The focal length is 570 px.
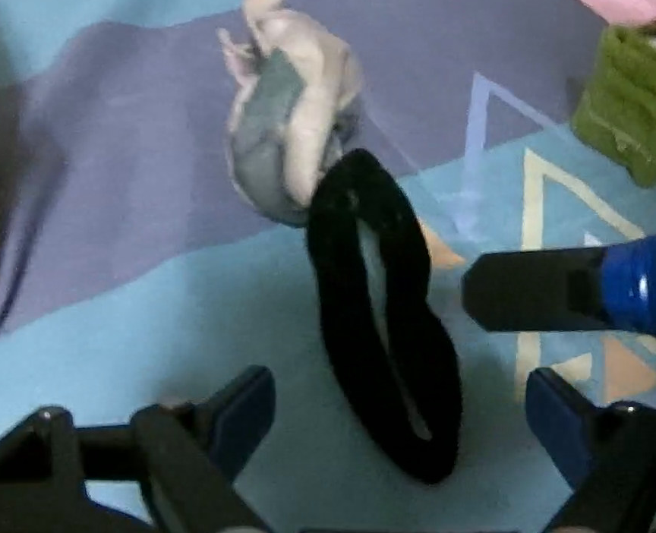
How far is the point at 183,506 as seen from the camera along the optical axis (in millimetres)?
69

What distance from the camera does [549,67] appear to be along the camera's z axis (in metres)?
0.319

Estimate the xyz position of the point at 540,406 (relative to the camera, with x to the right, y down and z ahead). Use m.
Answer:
(0.047, 0.032, 0.119)

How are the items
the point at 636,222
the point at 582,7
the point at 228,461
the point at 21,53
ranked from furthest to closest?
the point at 582,7 > the point at 21,53 > the point at 636,222 > the point at 228,461

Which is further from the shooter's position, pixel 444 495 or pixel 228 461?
pixel 444 495

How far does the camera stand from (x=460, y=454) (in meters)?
0.178

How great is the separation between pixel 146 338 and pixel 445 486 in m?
0.113

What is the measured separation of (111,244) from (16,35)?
0.608 feet

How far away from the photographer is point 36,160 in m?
0.229

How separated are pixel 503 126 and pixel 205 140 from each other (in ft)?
0.494

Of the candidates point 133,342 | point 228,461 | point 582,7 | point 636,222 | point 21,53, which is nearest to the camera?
point 228,461

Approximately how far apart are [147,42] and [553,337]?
25.7 cm

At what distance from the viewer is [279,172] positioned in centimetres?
20.0

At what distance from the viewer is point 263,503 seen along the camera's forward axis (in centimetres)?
16.4

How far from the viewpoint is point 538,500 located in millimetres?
169

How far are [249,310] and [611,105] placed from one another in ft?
0.651

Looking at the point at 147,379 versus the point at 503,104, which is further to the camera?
the point at 503,104

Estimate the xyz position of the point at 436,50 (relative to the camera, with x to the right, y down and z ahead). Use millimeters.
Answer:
(62, -128, 312)

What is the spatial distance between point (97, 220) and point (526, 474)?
0.620 feet

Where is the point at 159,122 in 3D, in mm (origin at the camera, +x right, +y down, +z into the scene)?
(-81, -66, 253)

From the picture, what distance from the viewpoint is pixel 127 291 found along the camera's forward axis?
201mm

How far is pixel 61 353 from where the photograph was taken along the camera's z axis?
0.603ft

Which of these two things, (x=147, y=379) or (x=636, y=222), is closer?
(x=147, y=379)
